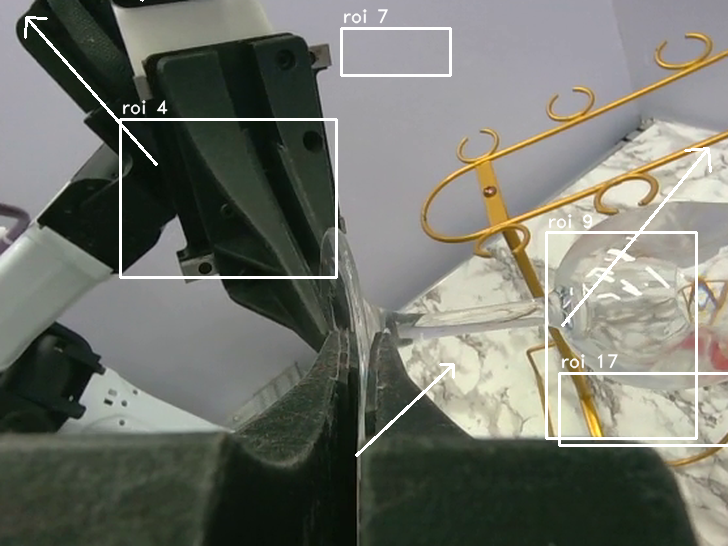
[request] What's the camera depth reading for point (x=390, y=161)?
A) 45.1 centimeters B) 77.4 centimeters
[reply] B
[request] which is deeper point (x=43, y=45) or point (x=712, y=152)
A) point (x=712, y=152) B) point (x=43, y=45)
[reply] A
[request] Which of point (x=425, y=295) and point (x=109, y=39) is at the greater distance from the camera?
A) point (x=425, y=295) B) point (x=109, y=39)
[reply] A
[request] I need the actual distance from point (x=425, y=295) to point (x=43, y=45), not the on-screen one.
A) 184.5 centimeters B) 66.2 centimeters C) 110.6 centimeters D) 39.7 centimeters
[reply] B
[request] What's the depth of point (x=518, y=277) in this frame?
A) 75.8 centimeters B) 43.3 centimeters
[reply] A
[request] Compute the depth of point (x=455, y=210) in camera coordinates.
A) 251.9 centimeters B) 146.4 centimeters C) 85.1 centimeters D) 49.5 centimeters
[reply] C
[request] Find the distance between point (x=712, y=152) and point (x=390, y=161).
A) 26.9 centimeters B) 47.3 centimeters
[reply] B
